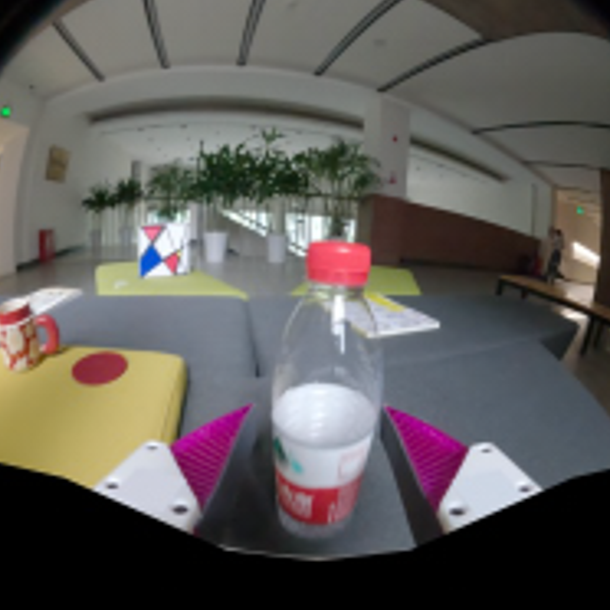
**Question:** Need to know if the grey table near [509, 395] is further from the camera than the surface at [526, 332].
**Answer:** No.

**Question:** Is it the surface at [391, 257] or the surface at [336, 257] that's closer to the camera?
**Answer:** The nearer one is the surface at [336, 257].

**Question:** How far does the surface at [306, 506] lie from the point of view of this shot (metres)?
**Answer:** The depth is 0.16 m.

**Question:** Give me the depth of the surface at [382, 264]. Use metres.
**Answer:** Looks like 4.69 m.

